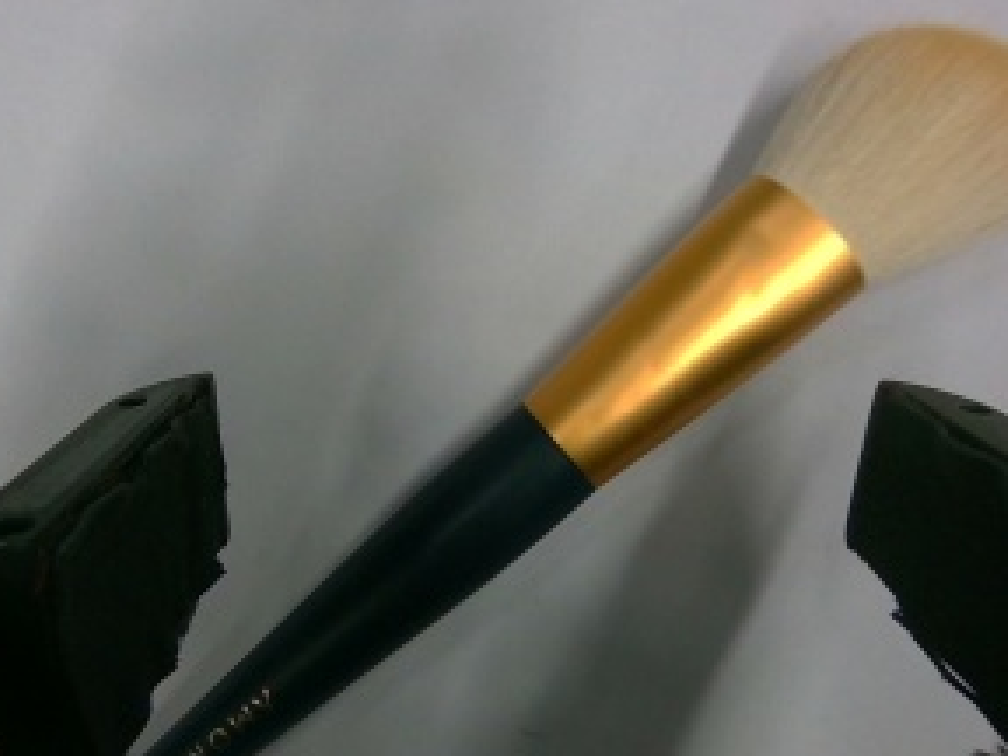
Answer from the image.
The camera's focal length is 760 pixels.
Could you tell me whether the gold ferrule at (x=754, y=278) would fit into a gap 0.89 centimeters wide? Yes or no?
no

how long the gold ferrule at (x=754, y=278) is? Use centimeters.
around 5 centimeters

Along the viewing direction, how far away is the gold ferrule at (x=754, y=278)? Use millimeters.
around 100 millimeters

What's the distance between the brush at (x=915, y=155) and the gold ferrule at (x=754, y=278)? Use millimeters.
around 24 millimeters

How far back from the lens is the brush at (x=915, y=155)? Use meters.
around 0.09 meters

